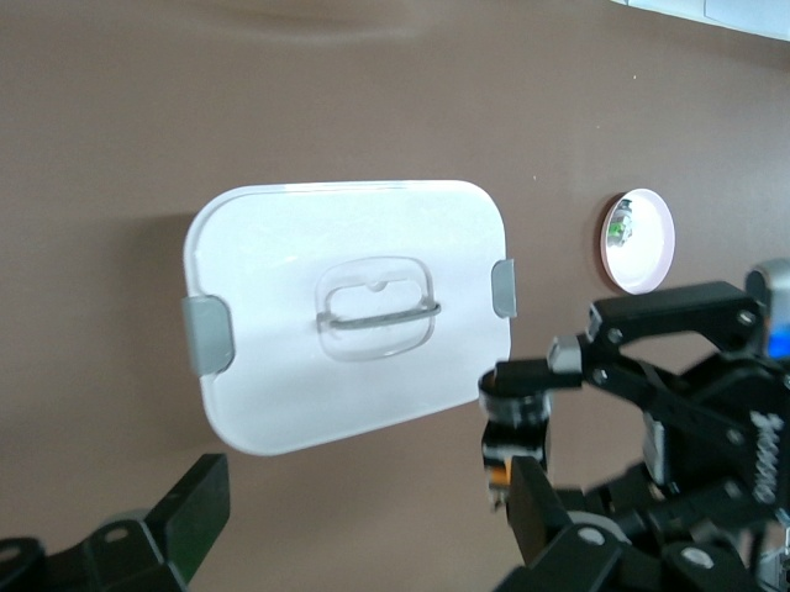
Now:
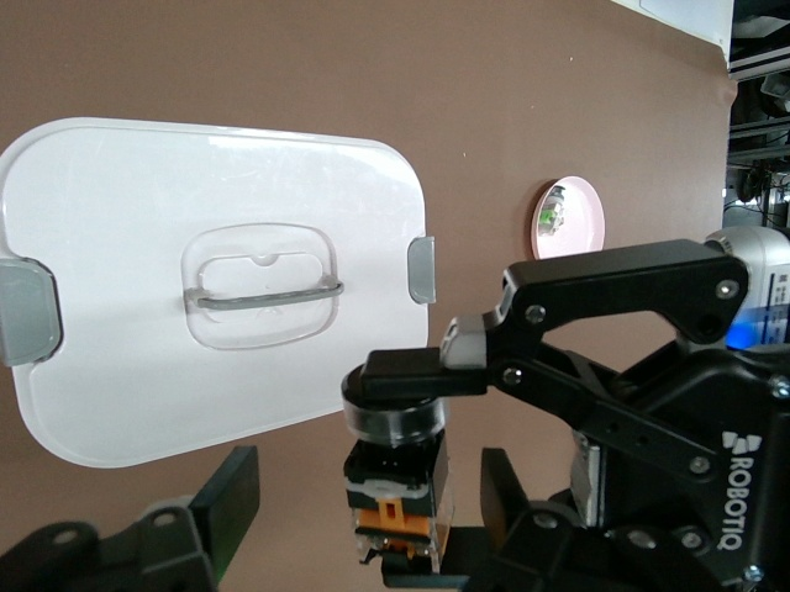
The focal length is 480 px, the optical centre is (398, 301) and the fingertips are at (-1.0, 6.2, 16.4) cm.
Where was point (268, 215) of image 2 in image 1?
[378, 250]
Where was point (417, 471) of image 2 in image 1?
[533, 444]
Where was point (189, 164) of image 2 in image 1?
[319, 215]
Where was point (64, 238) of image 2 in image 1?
[235, 279]
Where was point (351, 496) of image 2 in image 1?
[486, 461]
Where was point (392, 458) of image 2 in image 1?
[515, 436]
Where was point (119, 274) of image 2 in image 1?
[271, 304]
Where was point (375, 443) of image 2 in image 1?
[502, 423]
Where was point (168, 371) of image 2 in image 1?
[307, 379]
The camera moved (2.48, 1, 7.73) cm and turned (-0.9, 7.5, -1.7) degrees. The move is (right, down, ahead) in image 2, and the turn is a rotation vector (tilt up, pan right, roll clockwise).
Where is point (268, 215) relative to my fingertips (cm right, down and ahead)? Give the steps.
Match in image 1: (378, 250)
Lens distortion: small
With the camera's turn undone = (378, 250) rotated by (0.9, -7.5, 1.7) degrees = (316, 240)
Parallax in x = 316 - 268 = 48 px
Pixels from centre = 316 - 398 = -82 px
Depth = (focal length * move right - pixels from centre * move ahead) / parallax = (480 * 2.48 - (-82) * 7.73) / 48 = (1190.4 - (-633.86)) / 48 = 1824.26 / 48 = 38.0 cm
Right of the camera = (x - centre x) * depth / focal length = (268 - 398) * 38.0 / 480 = -10.3 cm
Down from the camera = (y - centre y) * depth / focal length = (215 - 301) * 38.0 / 480 = -6.8 cm
Offset = (right, down, depth) - fingertips = (-10.3, -6.8, 38.0) - (-1.0, 6.2, 16.4) = (-9.3, -13.0, 21.6) cm
If I closed now, would that point be between the fingertips? no
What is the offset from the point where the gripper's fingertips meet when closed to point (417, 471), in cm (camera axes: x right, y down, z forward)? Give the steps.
Match in image 1: (533, 444)
Lens distortion: small
With the camera's turn undone = (533, 444) rotated by (0.9, -7.5, 1.7) degrees = (463, 435)
Parallax in x = 463 - 417 = 46 px
Pixels from centre = 463 - 398 = 65 px
Depth = (focal length * move right - pixels from centre * move ahead) / parallax = (480 * 2.48 - 65 * 7.73) / 46 = (1190.4 - 502.45) / 46 = 687.95 / 46 = 15.0 cm
Right of the camera = (x - centre x) * depth / focal length = (417 - 398) * 15.0 / 480 = 0.6 cm
Down from the camera = (y - centre y) * depth / focal length = (471 - 301) * 15.0 / 480 = 5.3 cm
Offset = (right, down, depth) - fingertips = (0.6, 5.3, 15.0) - (-1.0, 6.2, 16.4) = (1.6, -0.9, -1.4) cm
If I closed now, would that point be between the fingertips? yes
